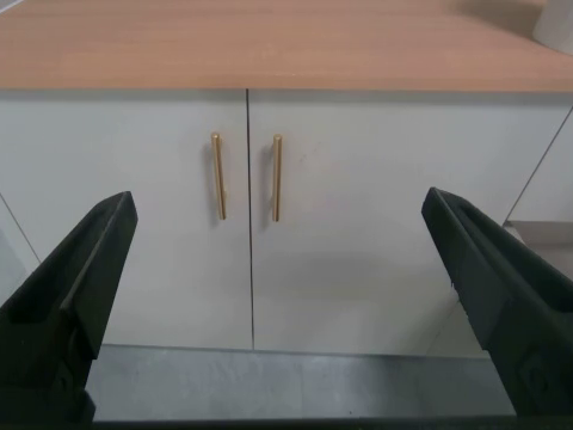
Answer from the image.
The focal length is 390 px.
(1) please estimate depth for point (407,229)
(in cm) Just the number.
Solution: 67.0
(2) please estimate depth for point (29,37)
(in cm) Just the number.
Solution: 55.5
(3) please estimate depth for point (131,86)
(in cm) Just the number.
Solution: 46.5
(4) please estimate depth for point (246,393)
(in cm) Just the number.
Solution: 98.0
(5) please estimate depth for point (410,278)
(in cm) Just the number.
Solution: 76.4
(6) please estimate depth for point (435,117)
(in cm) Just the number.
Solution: 52.2
